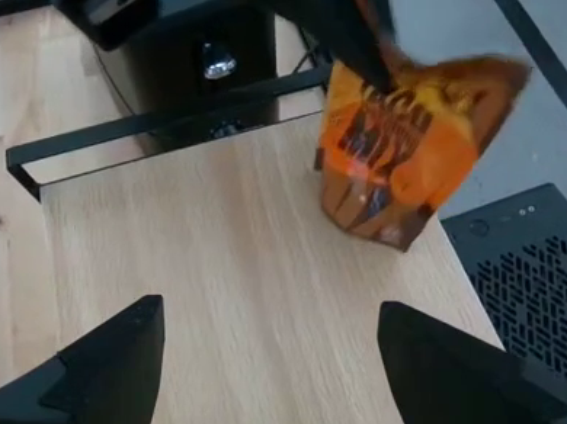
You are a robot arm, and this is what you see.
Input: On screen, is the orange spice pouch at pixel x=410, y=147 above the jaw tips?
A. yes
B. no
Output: A
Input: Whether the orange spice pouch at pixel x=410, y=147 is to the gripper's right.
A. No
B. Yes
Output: B
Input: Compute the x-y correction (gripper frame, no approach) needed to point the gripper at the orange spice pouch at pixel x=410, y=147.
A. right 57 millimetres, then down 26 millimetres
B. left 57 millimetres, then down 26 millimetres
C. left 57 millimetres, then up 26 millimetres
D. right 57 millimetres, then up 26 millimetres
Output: D
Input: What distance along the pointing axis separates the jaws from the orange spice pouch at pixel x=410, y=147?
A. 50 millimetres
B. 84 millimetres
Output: B
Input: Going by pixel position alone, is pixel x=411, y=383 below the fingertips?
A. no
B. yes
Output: B
